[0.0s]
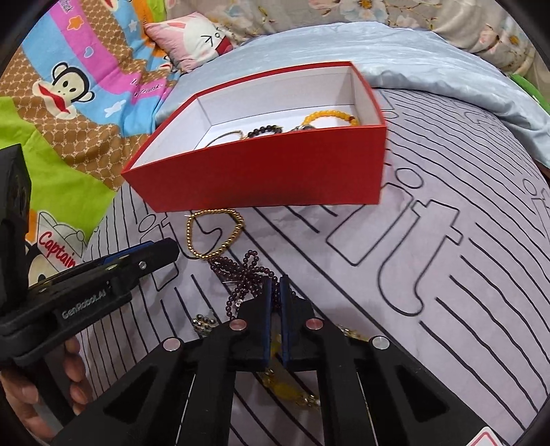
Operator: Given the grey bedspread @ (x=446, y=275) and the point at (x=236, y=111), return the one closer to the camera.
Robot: grey bedspread @ (x=446, y=275)
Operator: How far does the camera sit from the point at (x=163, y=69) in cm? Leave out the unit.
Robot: 49.7
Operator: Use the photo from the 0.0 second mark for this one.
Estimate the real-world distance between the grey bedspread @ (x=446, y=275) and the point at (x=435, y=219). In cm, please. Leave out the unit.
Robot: 4.4
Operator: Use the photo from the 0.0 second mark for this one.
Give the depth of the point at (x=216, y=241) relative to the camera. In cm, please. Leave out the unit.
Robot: 16.9
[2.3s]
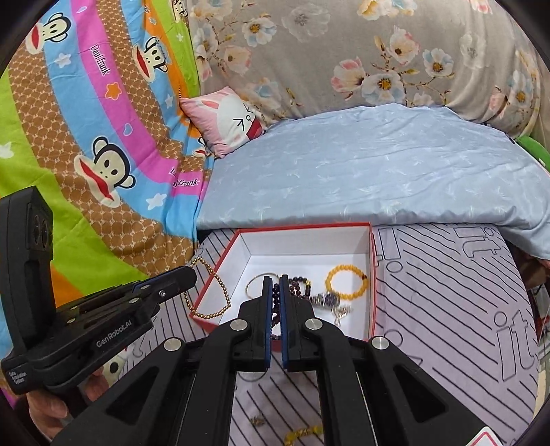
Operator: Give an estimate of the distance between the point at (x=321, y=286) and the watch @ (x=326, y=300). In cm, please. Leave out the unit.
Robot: 4.1
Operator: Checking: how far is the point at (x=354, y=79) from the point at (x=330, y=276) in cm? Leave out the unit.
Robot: 95.8
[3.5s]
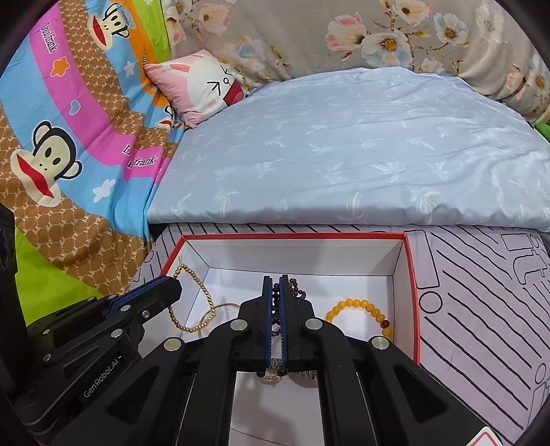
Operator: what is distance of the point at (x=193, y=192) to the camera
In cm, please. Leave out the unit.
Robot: 34.0
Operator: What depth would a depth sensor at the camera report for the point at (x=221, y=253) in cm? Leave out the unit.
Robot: 23.3
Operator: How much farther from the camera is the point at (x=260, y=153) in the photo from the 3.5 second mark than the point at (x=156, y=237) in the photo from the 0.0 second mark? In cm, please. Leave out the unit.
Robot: 17.2
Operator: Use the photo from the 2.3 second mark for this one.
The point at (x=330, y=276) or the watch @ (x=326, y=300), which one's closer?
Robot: watch @ (x=326, y=300)
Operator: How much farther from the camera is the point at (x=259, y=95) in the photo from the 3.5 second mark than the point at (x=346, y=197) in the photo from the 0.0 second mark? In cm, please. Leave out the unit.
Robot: 56.9
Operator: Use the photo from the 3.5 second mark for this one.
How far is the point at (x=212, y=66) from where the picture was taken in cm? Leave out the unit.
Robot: 66.2
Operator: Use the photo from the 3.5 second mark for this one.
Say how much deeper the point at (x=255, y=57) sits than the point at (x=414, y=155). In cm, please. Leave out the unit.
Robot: 44.7
